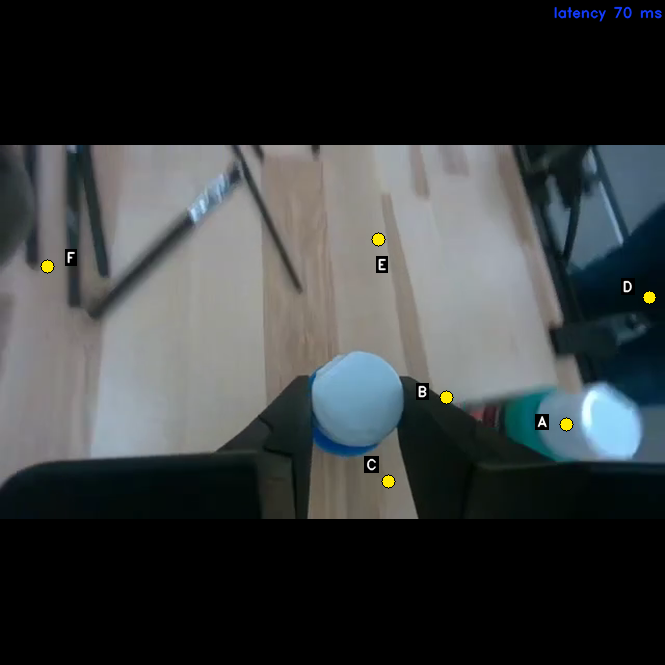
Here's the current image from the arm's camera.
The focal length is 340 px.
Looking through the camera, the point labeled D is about 64.3 cm away.
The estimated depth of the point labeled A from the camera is 13.0 cm.
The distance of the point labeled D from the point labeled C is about 74.6 cm.
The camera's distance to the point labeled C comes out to 19.8 cm.
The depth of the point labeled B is 22.3 cm.
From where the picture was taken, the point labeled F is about 18.8 cm away.
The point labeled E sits 24.7 cm from the camera.
